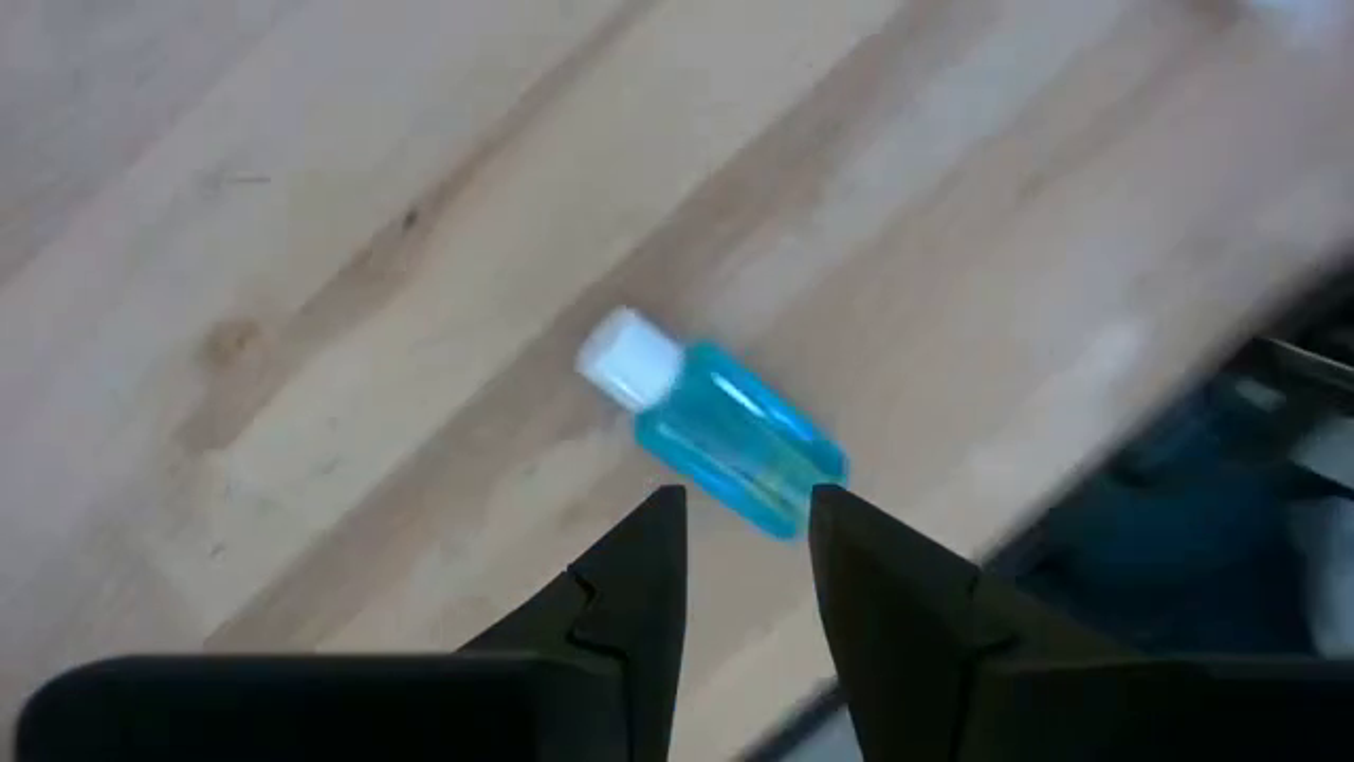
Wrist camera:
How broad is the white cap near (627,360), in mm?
28 mm

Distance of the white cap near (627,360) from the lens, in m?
0.19 m

